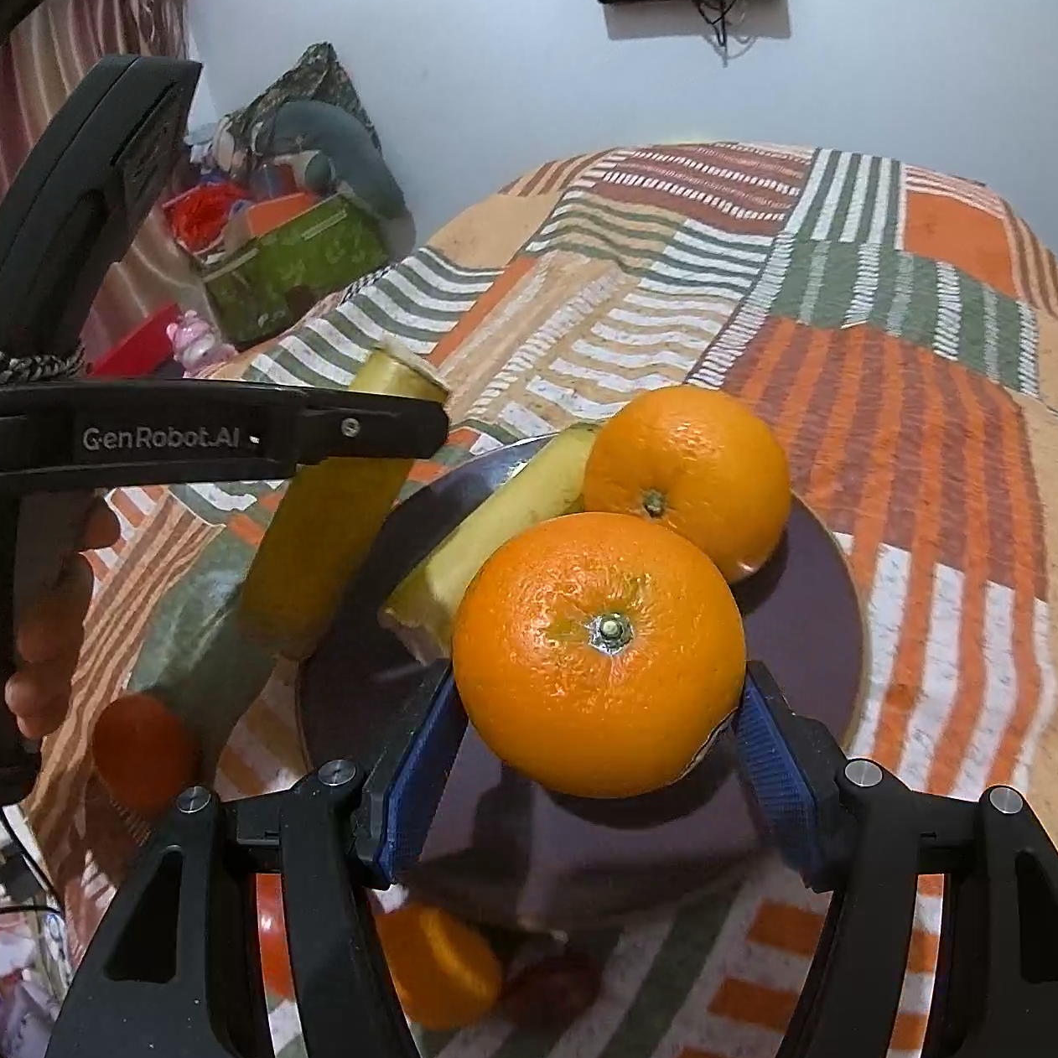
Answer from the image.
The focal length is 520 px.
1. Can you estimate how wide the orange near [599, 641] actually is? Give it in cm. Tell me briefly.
It's about 5.8 centimetres across.
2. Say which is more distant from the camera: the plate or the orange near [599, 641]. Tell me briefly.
The plate is farther.
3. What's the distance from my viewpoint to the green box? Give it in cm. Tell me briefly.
Approximately 111.9 centimetres.
